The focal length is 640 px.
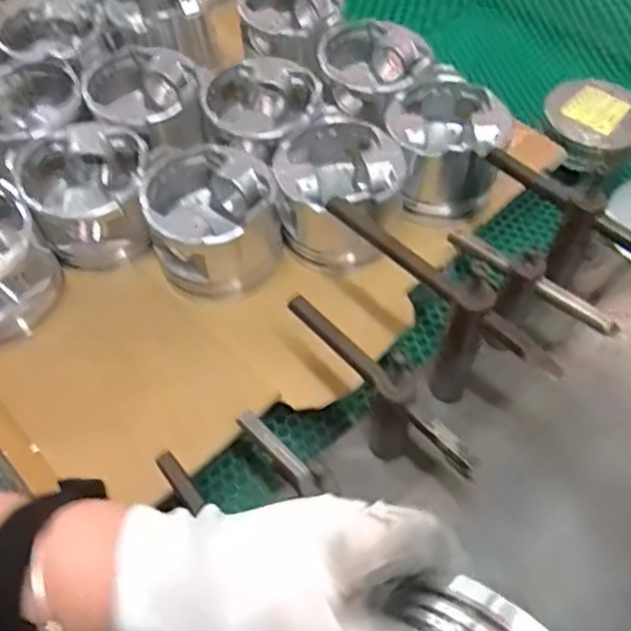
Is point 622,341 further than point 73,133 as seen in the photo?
No

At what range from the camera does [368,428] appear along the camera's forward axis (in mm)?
425

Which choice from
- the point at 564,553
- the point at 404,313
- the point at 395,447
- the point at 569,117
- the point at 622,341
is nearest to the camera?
the point at 564,553

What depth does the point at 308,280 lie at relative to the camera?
52.7 cm

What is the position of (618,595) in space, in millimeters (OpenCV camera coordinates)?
(168, 155, 356)

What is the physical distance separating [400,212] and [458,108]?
12.9cm

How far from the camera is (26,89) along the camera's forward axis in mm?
578

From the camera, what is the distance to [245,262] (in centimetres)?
51.2

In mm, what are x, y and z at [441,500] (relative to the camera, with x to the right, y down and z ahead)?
(77, 113, 394)

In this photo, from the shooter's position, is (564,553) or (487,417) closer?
(564,553)

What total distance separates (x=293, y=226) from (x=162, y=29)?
0.252 metres

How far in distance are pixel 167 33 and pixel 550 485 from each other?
518mm

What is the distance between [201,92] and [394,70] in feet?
0.639

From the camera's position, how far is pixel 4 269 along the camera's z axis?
44.7 cm

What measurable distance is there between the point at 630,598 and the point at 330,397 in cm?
22.2

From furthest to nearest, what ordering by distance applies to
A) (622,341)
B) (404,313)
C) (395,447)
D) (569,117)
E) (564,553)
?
(569,117), (404,313), (622,341), (395,447), (564,553)

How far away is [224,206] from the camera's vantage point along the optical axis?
0.523 metres

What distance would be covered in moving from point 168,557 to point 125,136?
1.265ft

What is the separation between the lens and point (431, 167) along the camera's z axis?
20.22 inches

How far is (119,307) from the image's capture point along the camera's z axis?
0.530 meters

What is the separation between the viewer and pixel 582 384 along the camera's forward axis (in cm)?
44.7

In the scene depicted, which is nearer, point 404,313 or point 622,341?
point 622,341

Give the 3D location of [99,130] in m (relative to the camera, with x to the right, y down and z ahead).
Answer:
(-0.176, -0.151, 0.523)
